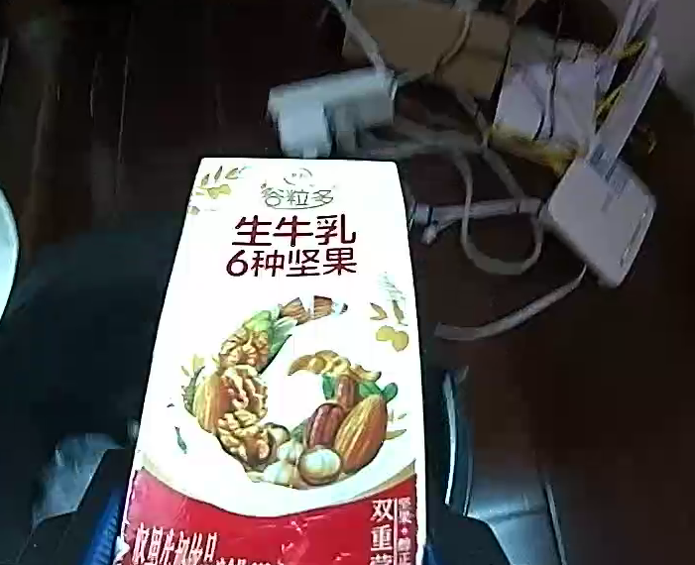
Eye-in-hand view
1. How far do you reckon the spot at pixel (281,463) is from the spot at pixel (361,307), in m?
Close to 0.036 m.
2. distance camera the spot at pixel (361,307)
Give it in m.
Close to 0.119 m.
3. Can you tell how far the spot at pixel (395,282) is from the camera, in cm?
About 12.3 cm from the camera.
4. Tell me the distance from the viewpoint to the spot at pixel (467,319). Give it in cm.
Maybe 56.5 cm.
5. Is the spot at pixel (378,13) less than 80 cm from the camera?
Yes
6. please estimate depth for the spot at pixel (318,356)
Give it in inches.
That's 4.4 in.
